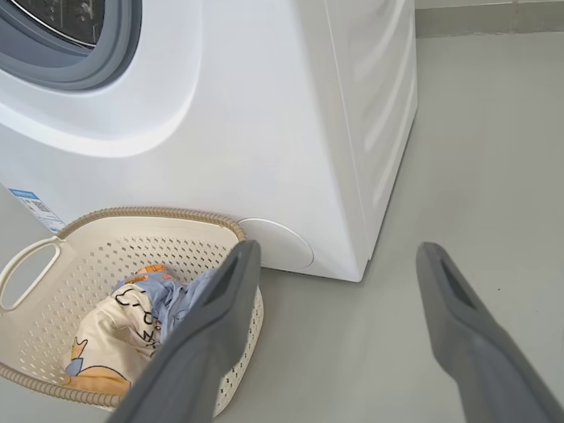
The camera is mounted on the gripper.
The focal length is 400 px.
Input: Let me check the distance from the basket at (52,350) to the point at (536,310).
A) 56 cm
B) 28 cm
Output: A
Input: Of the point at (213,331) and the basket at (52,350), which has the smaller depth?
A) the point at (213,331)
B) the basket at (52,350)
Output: A
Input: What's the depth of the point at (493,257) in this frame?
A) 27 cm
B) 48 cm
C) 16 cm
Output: B
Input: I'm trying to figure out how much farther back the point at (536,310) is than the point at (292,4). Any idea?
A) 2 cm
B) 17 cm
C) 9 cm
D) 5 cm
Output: B
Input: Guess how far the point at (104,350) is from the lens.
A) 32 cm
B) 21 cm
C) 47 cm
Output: C
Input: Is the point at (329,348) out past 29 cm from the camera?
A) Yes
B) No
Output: A
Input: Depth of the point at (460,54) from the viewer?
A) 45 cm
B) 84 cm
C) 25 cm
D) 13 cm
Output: B
